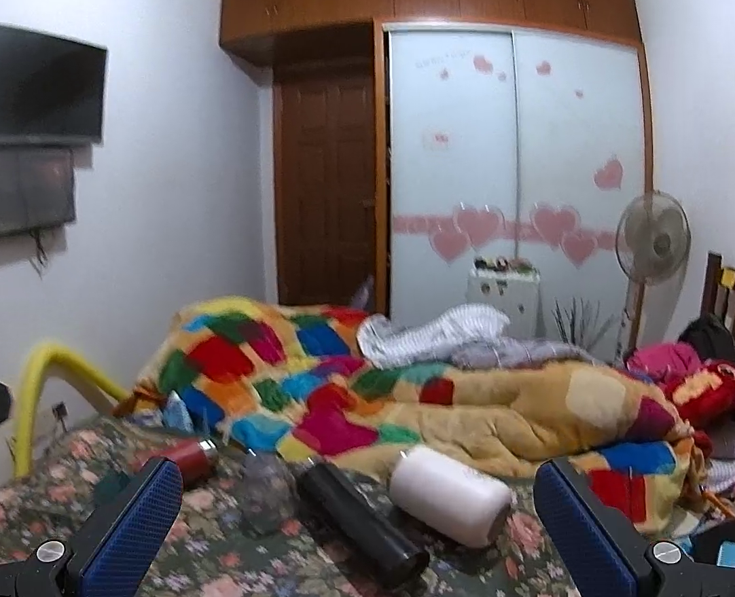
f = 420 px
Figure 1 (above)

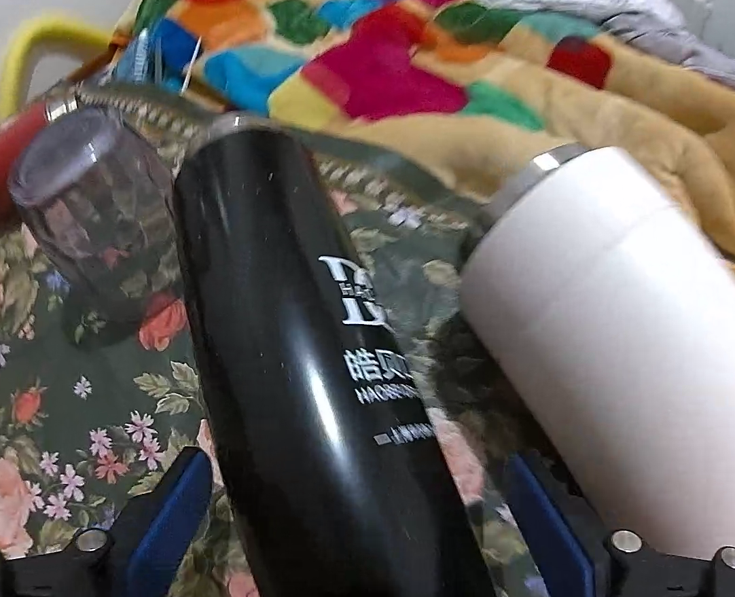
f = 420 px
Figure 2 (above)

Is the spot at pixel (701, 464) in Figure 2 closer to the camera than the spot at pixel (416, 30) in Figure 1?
yes
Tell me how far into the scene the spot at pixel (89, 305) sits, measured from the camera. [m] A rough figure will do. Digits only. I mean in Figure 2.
0.2
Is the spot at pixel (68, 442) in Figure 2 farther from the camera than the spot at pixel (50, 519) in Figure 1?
no
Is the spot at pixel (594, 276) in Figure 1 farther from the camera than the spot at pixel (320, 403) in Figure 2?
yes
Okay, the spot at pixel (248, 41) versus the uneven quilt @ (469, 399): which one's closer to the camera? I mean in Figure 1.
uneven quilt @ (469, 399)
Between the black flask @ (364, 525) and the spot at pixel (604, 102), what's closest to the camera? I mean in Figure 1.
black flask @ (364, 525)
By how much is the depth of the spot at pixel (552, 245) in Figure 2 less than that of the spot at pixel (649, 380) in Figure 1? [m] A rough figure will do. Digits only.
0.7
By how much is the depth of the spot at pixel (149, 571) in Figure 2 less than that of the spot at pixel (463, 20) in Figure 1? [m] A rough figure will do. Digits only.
1.9
